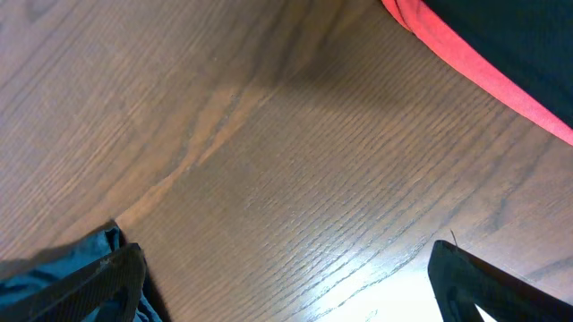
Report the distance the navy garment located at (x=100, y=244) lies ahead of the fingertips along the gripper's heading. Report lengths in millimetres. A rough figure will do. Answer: approximately 158 millimeters
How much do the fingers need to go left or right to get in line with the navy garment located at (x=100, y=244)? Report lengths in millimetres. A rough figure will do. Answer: left: 188 millimeters
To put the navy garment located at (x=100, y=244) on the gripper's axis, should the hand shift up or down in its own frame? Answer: down
